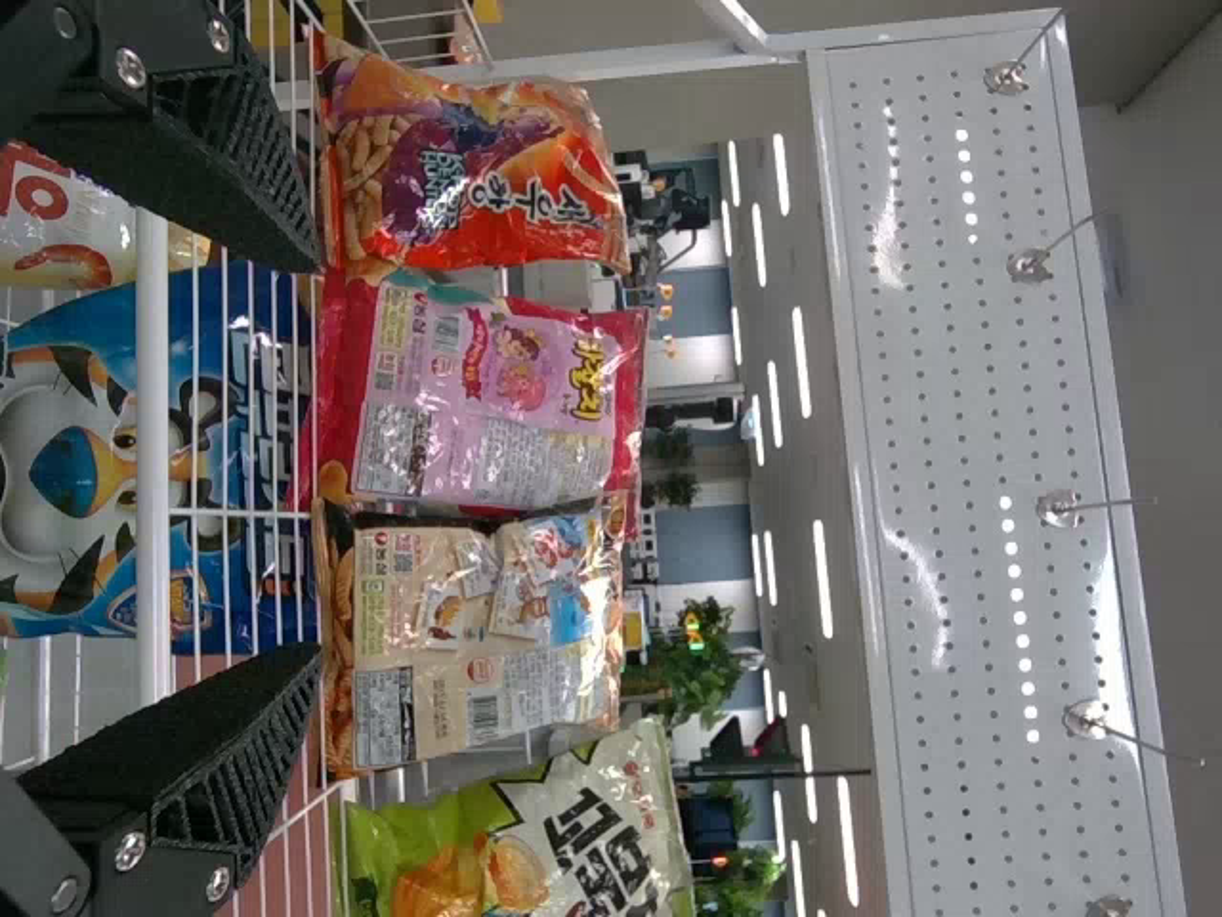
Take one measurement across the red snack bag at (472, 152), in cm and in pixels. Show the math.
Actual span ≈ 19.1 cm
Endpoints: (325, 152), (606, 152)
Span in the image = 606 - 325 = 281 px
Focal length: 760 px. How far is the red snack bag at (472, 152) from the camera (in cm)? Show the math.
Depth = focal length × actual span / span in the image = 760 × 19.1 / 281 = 51.7 cm
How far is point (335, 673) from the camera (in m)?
0.439
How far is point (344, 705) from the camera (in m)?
0.435
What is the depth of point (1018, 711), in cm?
47.8
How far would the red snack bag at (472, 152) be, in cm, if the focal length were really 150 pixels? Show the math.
Depth = focal length × actual span / span in the image = 150 × 19.1 / 281 = 10.2 cm
